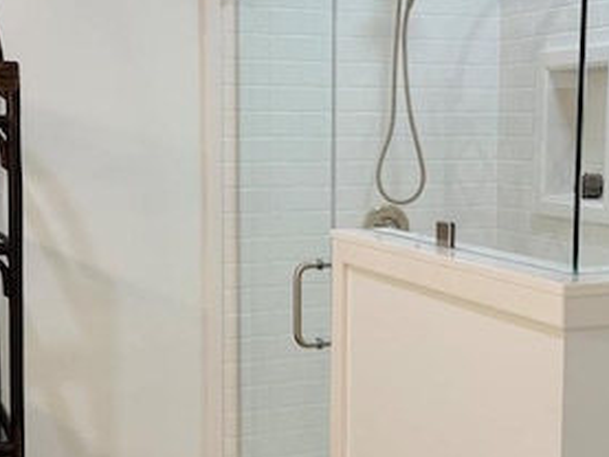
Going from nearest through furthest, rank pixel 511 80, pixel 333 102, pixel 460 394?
pixel 460 394
pixel 511 80
pixel 333 102

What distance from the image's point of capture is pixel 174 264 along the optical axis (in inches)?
99.1

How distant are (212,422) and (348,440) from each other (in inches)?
34.7

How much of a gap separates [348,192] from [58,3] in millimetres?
904

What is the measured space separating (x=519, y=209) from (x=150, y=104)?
1.21 meters

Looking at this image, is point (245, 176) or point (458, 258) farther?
point (245, 176)

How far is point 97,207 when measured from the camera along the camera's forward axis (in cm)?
241

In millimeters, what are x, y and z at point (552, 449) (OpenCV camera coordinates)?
(324, 289, 1226)

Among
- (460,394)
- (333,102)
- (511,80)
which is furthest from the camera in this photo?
(333,102)

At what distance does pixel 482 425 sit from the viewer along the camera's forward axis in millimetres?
1375

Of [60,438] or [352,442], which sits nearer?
[352,442]

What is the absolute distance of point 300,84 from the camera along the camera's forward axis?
239 centimetres

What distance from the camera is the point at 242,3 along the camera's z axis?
249 cm

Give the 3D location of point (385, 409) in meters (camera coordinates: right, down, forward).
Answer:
(0.14, 0.32, 1.65)

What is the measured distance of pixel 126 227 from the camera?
245cm

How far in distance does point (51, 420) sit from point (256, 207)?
786mm

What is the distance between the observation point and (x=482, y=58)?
1.85 m

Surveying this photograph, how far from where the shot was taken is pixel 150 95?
2430 millimetres

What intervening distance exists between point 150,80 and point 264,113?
1.04ft

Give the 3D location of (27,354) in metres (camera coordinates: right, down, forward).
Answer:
(-0.72, 0.33, 2.38)

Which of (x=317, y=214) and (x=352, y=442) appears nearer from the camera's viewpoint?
(x=352, y=442)

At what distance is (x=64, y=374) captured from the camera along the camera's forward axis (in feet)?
7.95

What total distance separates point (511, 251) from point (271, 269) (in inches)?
45.2
